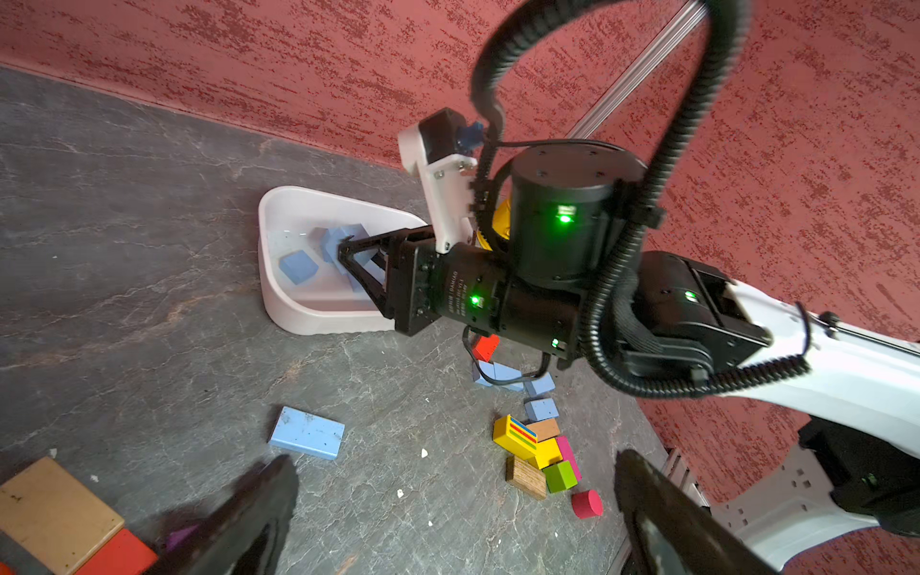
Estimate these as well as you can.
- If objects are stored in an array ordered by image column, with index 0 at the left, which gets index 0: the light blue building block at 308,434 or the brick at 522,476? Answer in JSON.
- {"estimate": "the light blue building block"}
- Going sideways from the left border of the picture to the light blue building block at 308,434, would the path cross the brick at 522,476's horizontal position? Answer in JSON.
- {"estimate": "no"}
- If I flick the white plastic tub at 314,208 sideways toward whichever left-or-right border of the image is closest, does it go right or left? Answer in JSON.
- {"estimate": "left"}
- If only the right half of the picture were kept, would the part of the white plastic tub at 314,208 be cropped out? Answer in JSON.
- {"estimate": "yes"}
